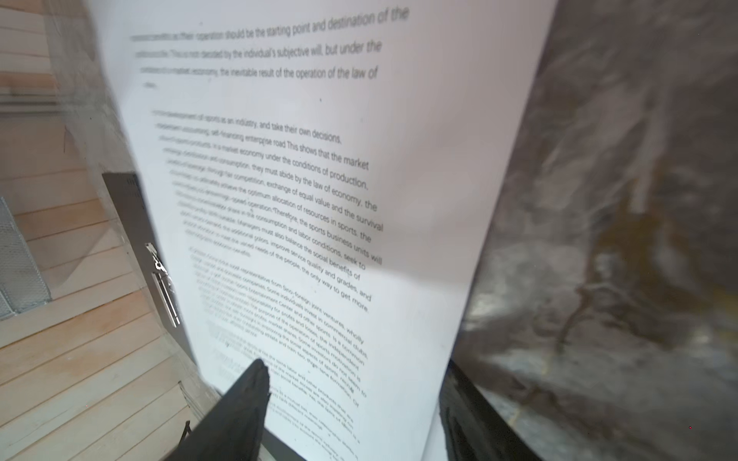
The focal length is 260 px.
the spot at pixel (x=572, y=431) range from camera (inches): 3
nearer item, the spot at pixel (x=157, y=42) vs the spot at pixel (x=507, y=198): spot at pixel (x=507, y=198)
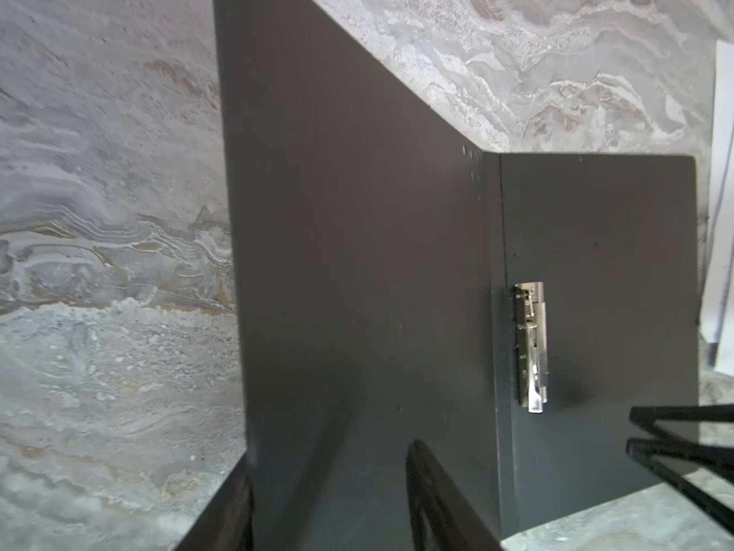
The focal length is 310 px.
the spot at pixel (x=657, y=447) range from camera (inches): 10
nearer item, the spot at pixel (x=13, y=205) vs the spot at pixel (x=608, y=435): spot at pixel (x=13, y=205)
